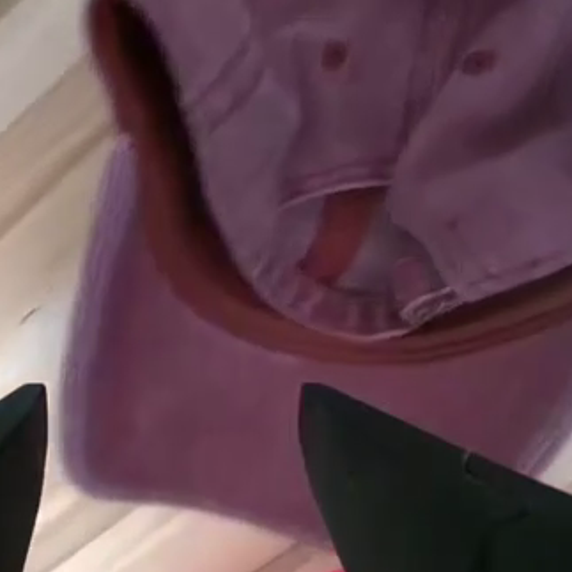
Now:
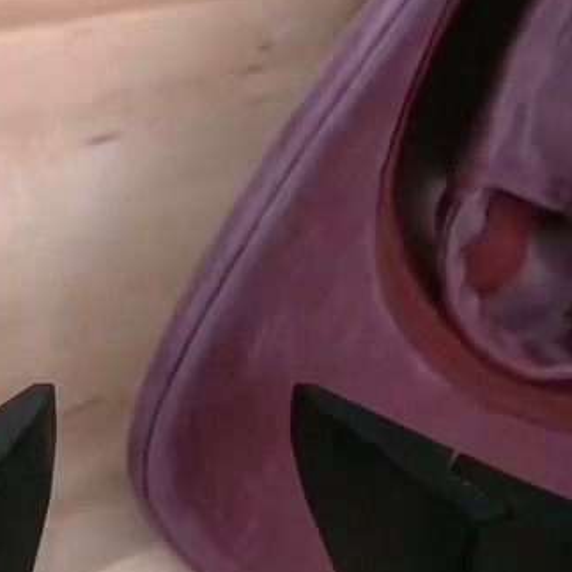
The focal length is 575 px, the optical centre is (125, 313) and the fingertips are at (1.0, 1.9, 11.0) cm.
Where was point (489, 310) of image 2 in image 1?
[333, 300]
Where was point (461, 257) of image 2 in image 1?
[291, 273]
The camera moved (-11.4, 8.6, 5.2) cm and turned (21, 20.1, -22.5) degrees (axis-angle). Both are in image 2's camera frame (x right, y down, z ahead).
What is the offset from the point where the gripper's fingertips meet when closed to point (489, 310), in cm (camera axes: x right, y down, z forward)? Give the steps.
In image 1: (333, 300)
Lens distortion: small
With the camera's turn undone = (333, 300) rotated by (-21, -20.1, 22.5) degrees = (80, 555)
Parallax in x = 80 - 489 = -409 px
Pixels from centre = 80 - 125 = -45 px
Depth = (focal length * move right - pixels from centre * move ahead) / parallax = (575 * (-11.4) - (-45) * 5.2) / (-409) = (-6555 - (-234)) / (-409) = -6321 / (-409) = 15.5 cm
Right of the camera = (x - centre x) * depth / focal length = (489 - 125) * 15.5 / 575 = 9.8 cm
Down from the camera = (y - centre y) * depth / focal length = (310 - 313) * 15.5 / 575 = -0.1 cm
Offset = (right, down, depth) - fingertips = (9.8, -0.1, 15.5) - (1.0, 1.9, 11.0) = (8.8, -2.0, 4.5) cm
Between the fingers? no
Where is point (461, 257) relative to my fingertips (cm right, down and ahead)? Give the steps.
In image 1: (291, 273)
Lens distortion: small
With the camera's turn undone = (291, 273) rotated by (-21, -20.1, 22.5) degrees = (51, 512)
Parallax in x = 51 - 461 = -410 px
Pixels from centre = 51 - 125 = -74 px
Depth = (focal length * move right - pixels from centre * move ahead) / parallax = (575 * (-11.4) - (-74) * 5.2) / (-410) = (-6555 - (-384.8)) / (-410) = -6170.2 / (-410) = 15.0 cm
Right of the camera = (x - centre x) * depth / focal length = (461 - 125) * 15.0 / 575 = 8.8 cm
Down from the camera = (y - centre y) * depth / focal length = (257 - 313) * 15.0 / 575 = -1.5 cm
Offset = (right, down, depth) - fingertips = (8.8, -1.5, 15.0) - (1.0, 1.9, 11.0) = (7.8, -3.4, 4.0) cm
Between the fingers? no
